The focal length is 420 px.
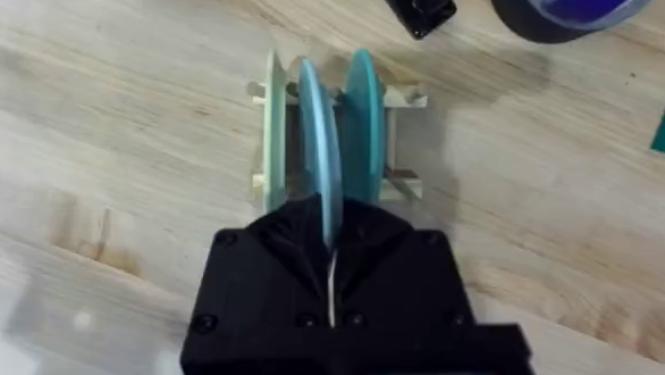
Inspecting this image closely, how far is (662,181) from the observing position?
1.023ft

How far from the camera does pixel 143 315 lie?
347 mm

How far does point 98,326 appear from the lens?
351 millimetres

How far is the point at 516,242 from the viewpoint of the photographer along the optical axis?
324 mm

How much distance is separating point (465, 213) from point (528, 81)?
0.108 m

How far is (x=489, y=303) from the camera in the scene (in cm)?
33.2

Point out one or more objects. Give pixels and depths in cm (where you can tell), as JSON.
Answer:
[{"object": "cream plate", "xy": [270, 124]}, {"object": "dish rack", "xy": [404, 96], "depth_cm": 29.5}, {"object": "teal plate", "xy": [363, 106]}, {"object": "light blue plate", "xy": [316, 135]}]

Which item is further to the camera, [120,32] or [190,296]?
[190,296]

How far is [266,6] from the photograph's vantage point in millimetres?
305

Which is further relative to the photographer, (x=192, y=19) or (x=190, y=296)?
(x=190, y=296)

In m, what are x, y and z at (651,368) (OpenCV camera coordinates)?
(0.251, 0.142, 0.334)

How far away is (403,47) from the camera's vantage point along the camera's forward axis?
305 millimetres

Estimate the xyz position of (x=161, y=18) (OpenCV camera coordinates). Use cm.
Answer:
(-13.0, -12.9, 31.0)

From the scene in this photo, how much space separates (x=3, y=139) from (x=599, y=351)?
0.505 m

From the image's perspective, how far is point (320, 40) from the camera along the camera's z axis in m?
0.307

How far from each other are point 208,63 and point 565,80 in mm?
266

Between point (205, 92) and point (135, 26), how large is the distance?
73 millimetres
